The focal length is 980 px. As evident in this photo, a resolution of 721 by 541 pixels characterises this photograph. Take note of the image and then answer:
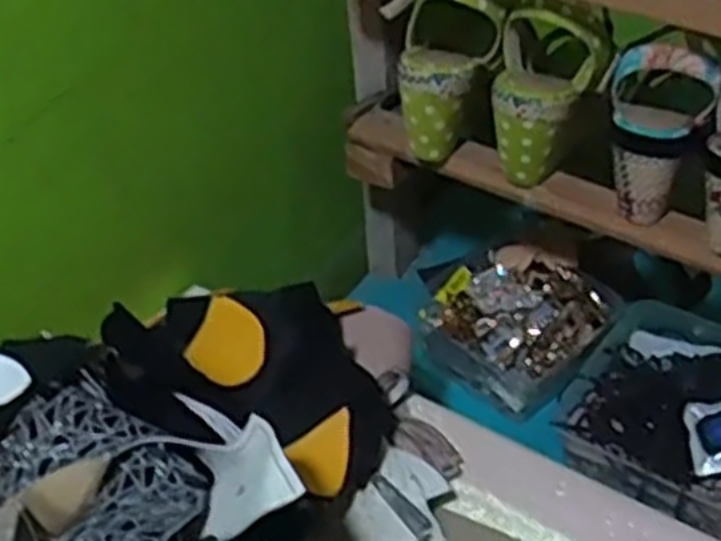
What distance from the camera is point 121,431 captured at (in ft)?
1.905

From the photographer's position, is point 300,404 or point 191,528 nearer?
point 191,528

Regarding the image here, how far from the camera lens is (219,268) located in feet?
2.977

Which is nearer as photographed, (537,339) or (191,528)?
(191,528)

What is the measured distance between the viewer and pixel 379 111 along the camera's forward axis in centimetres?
86.8

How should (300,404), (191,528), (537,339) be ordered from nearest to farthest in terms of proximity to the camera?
(191,528) < (300,404) < (537,339)

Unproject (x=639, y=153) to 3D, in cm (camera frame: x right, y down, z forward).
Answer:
(20.2, -8.4, 70.1)

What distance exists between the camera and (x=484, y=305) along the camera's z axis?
3.096 feet

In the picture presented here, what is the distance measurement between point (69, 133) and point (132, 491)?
268 mm

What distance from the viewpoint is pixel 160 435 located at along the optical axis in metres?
0.583

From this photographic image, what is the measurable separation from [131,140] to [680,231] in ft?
1.392

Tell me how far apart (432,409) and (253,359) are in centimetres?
16.5

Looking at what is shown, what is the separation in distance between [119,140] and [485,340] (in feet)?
1.265

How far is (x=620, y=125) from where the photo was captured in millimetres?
695

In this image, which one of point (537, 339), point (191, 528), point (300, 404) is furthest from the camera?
point (537, 339)

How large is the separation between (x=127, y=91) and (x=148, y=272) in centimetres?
16.2

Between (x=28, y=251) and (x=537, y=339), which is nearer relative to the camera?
(x=28, y=251)

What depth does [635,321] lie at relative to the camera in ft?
3.104

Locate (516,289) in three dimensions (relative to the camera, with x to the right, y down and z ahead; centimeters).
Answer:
(15.2, 1.9, 94.2)

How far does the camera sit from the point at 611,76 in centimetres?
72.2

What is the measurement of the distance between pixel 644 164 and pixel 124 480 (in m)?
0.417

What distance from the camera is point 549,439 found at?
0.896 m

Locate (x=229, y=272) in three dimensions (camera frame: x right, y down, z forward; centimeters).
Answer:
(-12.1, 0.3, 92.4)
